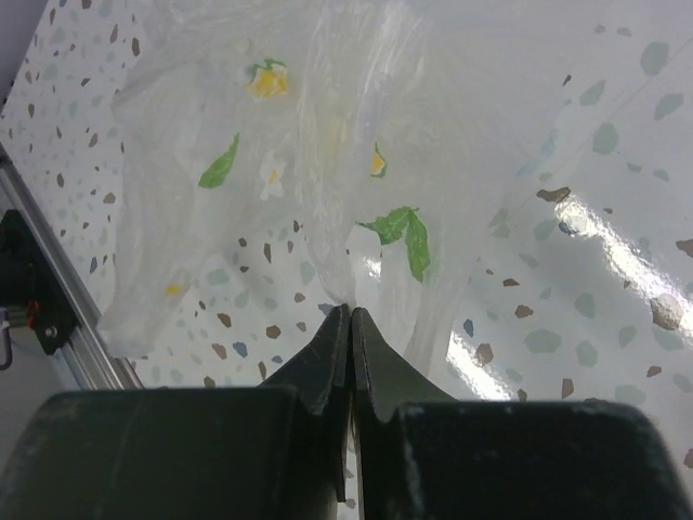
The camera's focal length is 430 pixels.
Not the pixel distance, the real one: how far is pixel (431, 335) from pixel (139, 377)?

Just about 33.5cm.

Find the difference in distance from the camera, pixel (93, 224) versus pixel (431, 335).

Roughly 18.3cm.

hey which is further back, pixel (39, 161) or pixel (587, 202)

That's pixel (39, 161).

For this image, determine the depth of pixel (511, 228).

I'd say 28.1cm.

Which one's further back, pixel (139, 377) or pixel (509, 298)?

I think pixel (139, 377).

